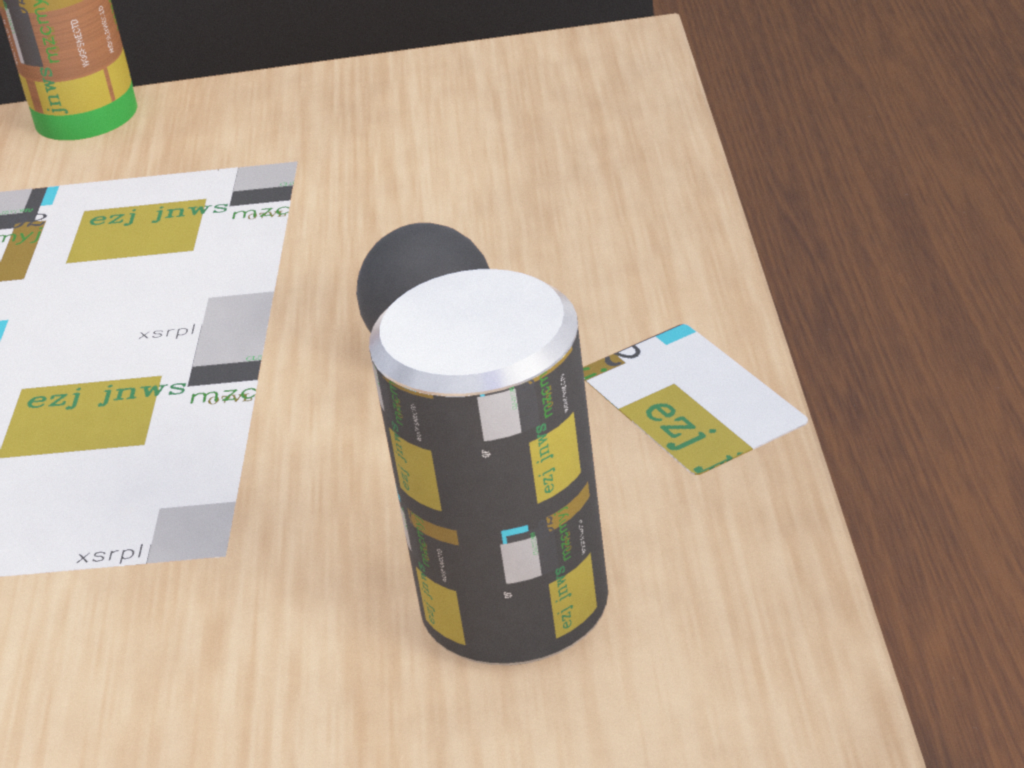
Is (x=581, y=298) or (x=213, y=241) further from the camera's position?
(x=213, y=241)

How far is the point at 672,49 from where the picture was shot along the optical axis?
0.997 meters

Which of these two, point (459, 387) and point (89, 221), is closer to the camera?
point (459, 387)

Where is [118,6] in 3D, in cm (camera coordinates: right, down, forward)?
(-26.4, -25.4, 127.3)

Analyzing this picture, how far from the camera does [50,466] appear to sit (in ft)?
2.500

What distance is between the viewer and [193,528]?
0.720 m

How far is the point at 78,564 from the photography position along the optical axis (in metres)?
0.710

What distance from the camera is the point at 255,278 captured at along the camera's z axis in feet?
2.821

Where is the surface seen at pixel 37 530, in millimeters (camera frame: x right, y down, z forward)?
(-183, 56, 730)

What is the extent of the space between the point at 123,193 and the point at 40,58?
0.294 ft

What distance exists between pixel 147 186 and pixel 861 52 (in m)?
1.795

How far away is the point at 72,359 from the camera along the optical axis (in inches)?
32.41

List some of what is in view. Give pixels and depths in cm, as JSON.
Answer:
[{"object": "can", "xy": [493, 463], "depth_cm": 58.5}]

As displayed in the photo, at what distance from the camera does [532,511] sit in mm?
600

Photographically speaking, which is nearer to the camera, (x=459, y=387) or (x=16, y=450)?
(x=459, y=387)

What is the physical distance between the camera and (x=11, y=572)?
2.333ft

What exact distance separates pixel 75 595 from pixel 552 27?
713mm

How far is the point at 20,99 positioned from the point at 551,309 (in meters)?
0.815
